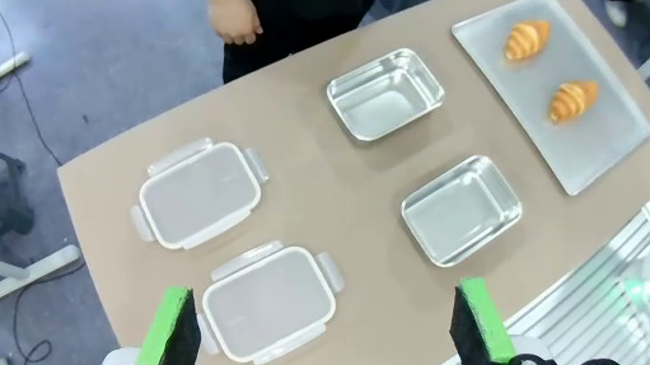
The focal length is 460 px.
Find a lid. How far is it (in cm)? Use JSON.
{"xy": [276, 303], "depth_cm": 68.8}
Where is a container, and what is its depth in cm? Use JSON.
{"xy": [386, 93], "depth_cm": 83.1}
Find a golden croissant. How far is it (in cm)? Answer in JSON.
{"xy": [527, 38], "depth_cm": 84.2}
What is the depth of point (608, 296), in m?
0.85
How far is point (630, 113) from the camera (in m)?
0.85
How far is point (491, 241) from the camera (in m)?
0.74
